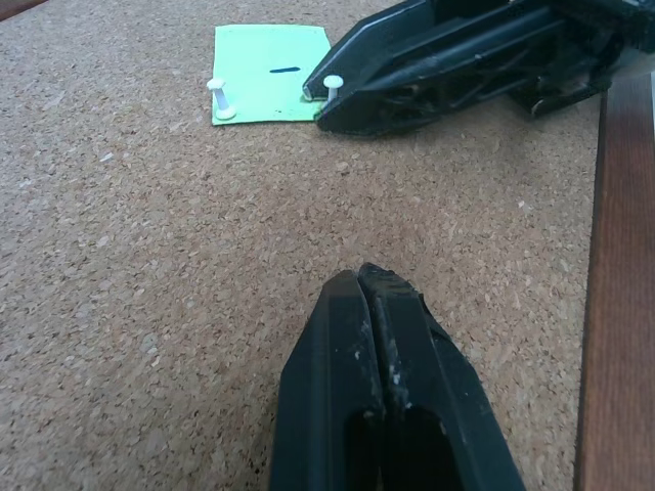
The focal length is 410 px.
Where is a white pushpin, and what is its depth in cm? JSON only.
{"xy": [226, 112], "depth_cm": 14.5}
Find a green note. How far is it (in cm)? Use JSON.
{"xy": [262, 94], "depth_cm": 15.5}
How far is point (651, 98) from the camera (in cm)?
16.6
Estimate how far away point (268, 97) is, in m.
0.154
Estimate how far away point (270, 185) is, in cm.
12.8
